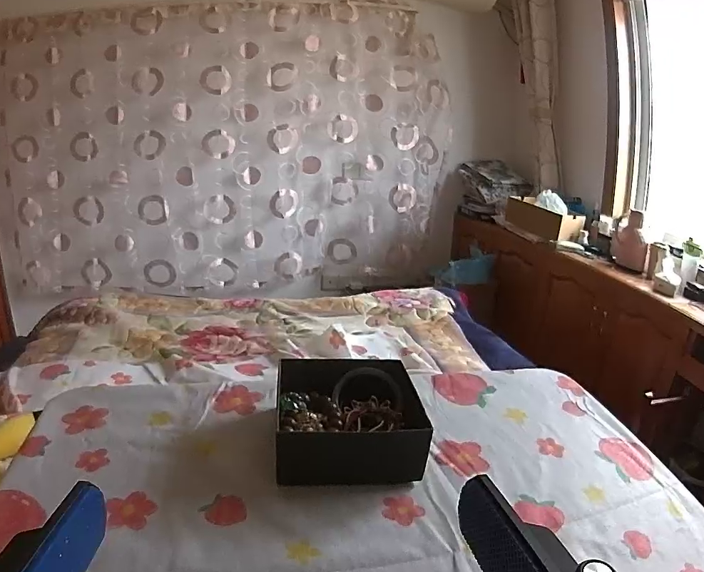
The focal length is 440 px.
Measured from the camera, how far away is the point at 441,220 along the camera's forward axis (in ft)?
8.06

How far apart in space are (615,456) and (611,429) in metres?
0.06

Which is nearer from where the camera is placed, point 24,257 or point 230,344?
point 230,344

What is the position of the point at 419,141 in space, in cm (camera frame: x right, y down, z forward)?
(38.0, -78.4, 227.2)

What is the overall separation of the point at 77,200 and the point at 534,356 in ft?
7.46

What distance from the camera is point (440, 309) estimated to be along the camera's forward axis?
1.50 m

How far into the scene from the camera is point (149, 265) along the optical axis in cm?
204.4

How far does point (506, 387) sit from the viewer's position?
53.9cm

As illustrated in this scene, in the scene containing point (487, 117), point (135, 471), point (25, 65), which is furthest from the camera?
point (487, 117)

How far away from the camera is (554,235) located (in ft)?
5.90

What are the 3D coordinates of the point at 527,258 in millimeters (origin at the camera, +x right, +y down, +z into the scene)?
(807, -147, 1906)

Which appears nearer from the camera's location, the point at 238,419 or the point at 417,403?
the point at 417,403

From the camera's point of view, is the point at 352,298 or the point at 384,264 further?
the point at 384,264

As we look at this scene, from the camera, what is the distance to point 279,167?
211.8 centimetres

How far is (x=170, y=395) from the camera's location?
45.4cm

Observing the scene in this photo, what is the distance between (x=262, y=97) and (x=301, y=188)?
0.51 m

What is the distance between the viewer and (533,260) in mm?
1874

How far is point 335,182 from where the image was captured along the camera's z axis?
222.4cm

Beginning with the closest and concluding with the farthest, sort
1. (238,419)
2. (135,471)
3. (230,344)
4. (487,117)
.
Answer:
(135,471), (238,419), (230,344), (487,117)

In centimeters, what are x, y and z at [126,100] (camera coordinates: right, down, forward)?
(-102.2, -93.8, 177.6)

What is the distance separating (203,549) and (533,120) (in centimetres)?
243.1

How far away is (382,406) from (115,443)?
0.27 m

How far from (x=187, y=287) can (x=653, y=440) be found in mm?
2116
